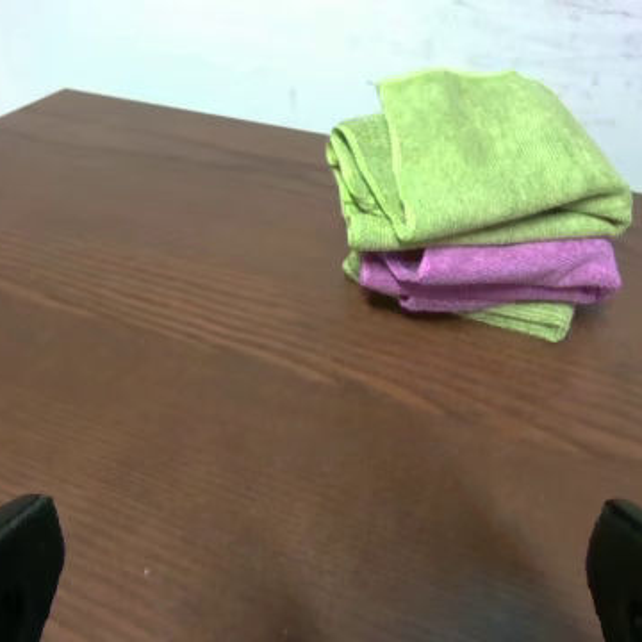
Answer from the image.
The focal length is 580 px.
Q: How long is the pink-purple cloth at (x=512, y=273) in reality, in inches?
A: It measures roughly 5.8 in.
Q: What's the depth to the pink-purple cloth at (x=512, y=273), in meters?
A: That's 0.326 m.
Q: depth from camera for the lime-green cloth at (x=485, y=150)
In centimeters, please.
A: I'd estimate 32.7 cm.
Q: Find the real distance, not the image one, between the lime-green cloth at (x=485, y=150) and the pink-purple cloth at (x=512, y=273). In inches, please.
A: It comes to 2.8 in.
